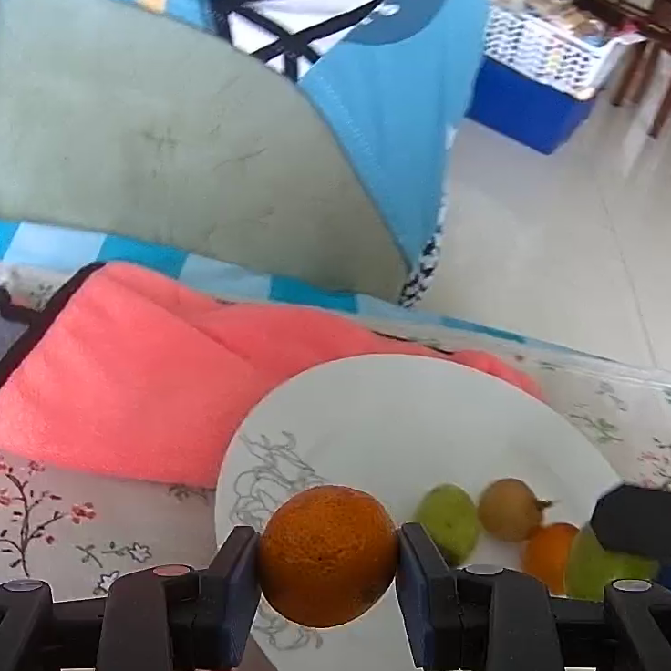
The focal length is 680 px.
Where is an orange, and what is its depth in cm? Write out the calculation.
Position in the image: (329, 557)
Endpoints: (328, 485), (328, 628)
Size in the image = 628 − 485 = 143 px
Actual size ≈ 2.9 cm
Depth = focal length × actual size ÷ size in the image = 680 × 2.9 ÷ 143 = 13.8 cm
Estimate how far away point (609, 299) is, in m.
1.198
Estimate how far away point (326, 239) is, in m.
0.419
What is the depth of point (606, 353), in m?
1.058
